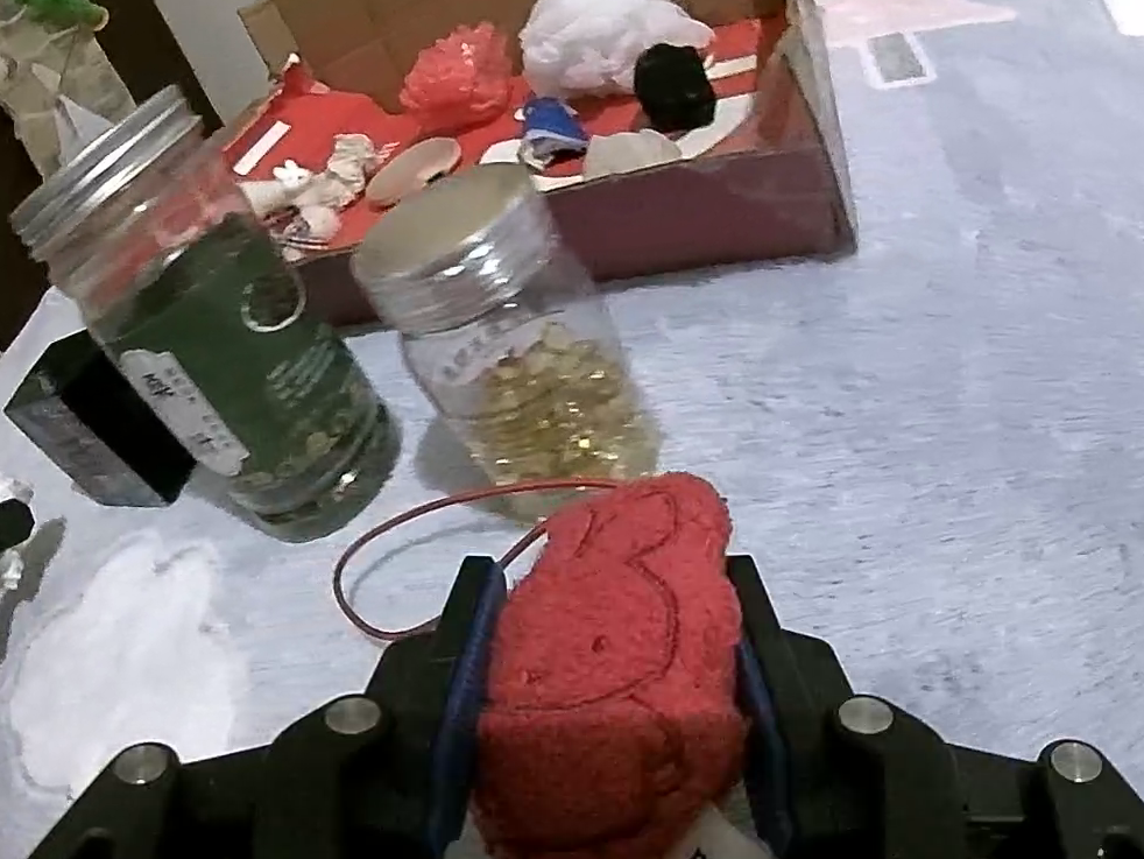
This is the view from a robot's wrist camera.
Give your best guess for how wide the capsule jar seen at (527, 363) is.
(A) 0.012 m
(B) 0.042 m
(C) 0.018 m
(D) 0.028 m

B

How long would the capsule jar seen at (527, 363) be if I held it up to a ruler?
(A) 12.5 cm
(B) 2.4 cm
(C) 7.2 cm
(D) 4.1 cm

C

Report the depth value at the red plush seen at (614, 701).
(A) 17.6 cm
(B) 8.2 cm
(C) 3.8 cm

B

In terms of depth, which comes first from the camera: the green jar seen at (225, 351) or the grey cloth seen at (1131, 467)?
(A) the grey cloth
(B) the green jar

A

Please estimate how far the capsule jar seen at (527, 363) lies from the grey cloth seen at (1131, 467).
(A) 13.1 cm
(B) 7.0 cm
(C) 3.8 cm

A

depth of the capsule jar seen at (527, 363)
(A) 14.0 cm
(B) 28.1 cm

A

